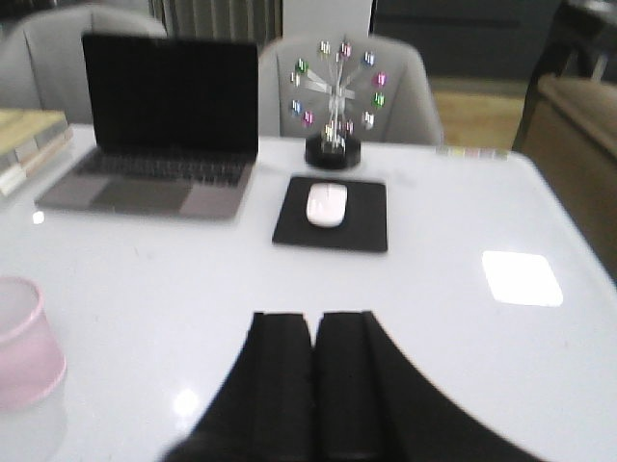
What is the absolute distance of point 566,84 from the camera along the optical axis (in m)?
1.506

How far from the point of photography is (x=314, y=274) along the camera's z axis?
2.010 feet

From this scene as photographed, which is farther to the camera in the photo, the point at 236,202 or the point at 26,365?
the point at 236,202

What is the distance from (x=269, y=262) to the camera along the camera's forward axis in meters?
0.631

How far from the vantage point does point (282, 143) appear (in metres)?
0.921

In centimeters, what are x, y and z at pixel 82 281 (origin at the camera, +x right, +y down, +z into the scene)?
(-27.6, 7.6, 59.2)

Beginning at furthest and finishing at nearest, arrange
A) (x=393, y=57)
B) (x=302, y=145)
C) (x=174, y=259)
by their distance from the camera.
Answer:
(x=393, y=57), (x=302, y=145), (x=174, y=259)

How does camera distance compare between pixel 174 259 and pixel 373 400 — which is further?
pixel 174 259

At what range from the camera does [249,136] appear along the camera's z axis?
84.3 cm

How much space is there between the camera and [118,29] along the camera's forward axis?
1154 millimetres

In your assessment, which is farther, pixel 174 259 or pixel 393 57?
pixel 393 57

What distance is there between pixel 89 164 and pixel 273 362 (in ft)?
2.663

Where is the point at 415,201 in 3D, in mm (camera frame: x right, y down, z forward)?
(176, -29, 762)

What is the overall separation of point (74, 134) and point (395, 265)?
679mm

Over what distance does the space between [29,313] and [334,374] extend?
46.1 cm

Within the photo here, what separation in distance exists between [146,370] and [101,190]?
35.6 centimetres

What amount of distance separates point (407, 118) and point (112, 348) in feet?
2.363

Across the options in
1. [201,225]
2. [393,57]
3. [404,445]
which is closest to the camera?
[404,445]

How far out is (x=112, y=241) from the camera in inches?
25.81

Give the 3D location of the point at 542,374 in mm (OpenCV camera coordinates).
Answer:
(247, 162, 500)

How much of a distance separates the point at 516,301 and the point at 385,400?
1.852 ft

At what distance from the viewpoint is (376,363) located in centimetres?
9.4

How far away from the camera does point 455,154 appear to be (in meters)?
0.903
